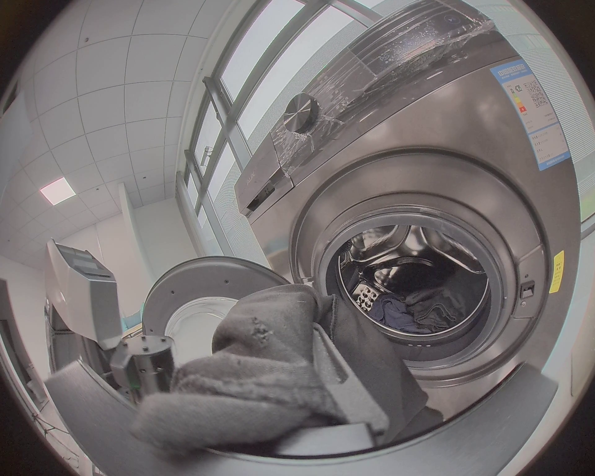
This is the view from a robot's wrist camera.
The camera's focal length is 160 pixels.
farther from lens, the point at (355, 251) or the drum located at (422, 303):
the point at (355, 251)
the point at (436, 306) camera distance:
259 millimeters
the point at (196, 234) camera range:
2855 millimeters
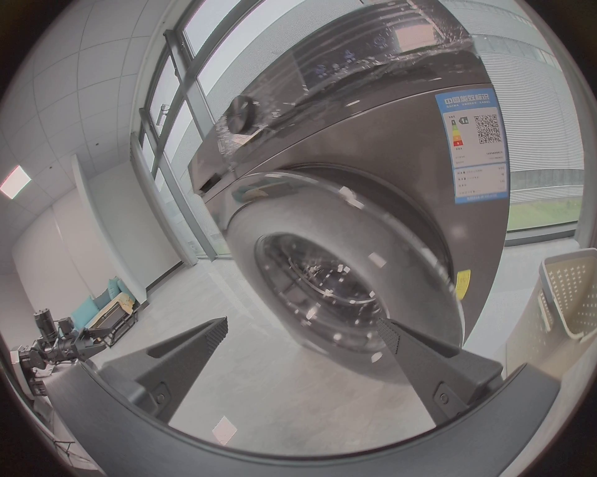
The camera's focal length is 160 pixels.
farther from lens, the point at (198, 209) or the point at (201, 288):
the point at (198, 209)
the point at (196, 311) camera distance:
1279 millimeters
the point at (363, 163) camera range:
161 millimeters
